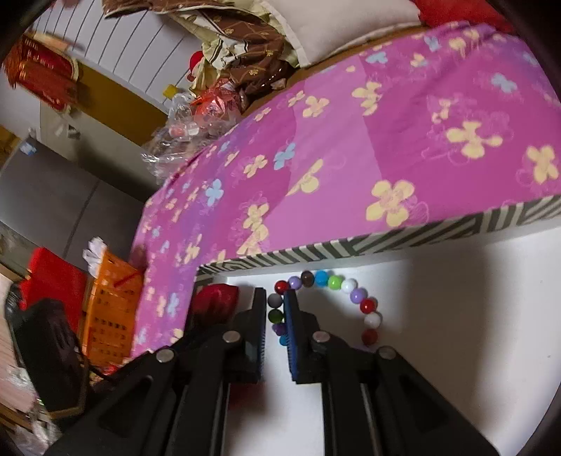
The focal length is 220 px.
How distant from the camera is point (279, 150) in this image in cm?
26.0

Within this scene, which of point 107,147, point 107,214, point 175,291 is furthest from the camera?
point 107,147

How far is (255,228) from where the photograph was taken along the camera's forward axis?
0.225m

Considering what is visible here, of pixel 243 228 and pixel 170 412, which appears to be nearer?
pixel 170 412

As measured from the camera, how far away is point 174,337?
24.7 centimetres

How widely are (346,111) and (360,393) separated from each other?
0.245 m

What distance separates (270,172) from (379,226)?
0.157 meters

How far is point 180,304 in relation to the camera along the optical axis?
0.274 m

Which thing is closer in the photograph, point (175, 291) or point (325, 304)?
point (325, 304)

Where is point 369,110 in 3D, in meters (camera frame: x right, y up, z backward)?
(0.094, 0.123, -0.160)

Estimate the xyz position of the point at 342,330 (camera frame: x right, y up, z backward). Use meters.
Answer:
(0.043, -0.055, -0.117)

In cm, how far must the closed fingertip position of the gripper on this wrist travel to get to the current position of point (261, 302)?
2.6

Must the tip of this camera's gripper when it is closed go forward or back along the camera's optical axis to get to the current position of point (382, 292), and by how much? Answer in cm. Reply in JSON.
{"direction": "back", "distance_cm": 1.9}

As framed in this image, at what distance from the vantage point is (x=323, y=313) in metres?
0.130

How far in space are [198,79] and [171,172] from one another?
36.8cm

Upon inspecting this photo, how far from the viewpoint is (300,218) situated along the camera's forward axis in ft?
0.576

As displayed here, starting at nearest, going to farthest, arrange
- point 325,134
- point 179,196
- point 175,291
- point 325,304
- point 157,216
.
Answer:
point 325,304 < point 325,134 < point 175,291 < point 179,196 < point 157,216

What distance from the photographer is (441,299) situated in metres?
0.084

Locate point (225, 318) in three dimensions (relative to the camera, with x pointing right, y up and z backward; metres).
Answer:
(-0.036, -0.063, -0.162)

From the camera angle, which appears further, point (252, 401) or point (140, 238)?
point (140, 238)

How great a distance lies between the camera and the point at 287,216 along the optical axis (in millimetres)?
184

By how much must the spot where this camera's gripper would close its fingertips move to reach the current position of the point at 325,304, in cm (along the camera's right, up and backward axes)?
(3.5, -0.5, -0.3)

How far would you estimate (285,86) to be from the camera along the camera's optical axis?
1.535ft

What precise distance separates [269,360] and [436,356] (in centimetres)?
11.5

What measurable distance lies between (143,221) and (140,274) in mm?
204

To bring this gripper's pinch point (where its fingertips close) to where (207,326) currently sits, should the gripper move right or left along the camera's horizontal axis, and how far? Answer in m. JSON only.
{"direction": "left", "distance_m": 0.054}

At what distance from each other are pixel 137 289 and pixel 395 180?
52.6 cm
